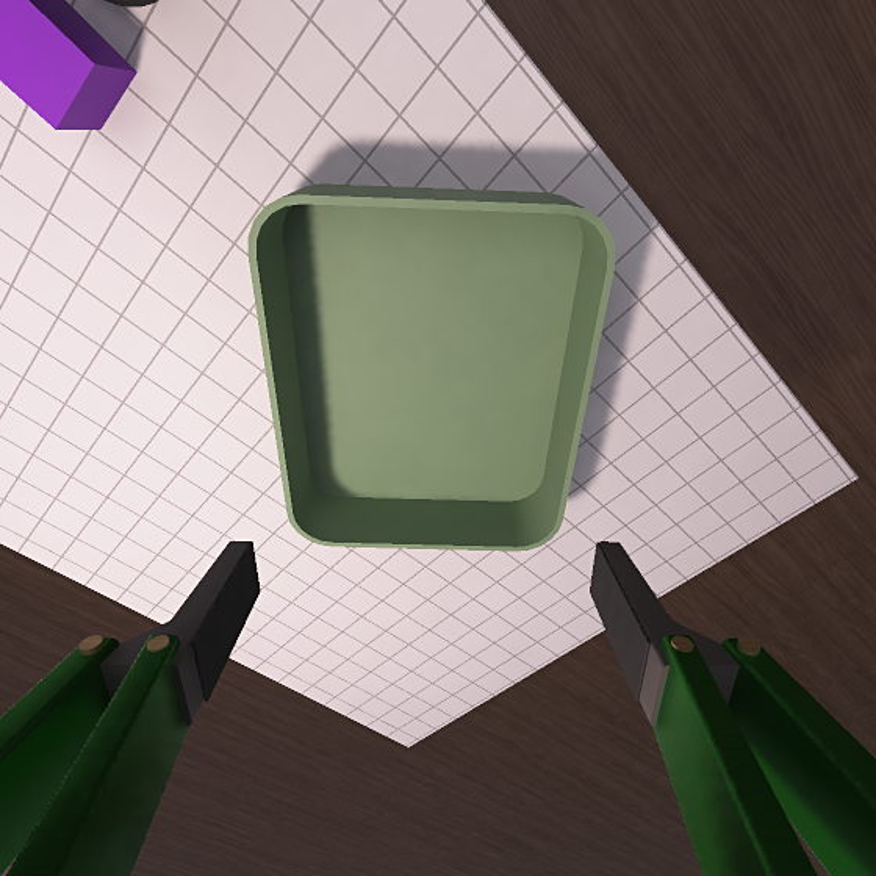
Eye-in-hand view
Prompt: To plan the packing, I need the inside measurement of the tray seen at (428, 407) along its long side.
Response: Roughly 0.277 meters.

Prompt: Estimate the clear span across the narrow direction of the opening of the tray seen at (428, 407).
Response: Roughly 0.228 meters.

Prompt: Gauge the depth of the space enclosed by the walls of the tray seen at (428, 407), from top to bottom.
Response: Roughly 0.066 meters.

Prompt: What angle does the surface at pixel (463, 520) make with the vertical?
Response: Roughly 0°.

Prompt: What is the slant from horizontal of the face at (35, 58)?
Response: Roughly 0°.

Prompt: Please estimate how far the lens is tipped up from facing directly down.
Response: Roughly 31°.

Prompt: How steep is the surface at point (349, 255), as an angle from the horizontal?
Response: Roughly 0°.

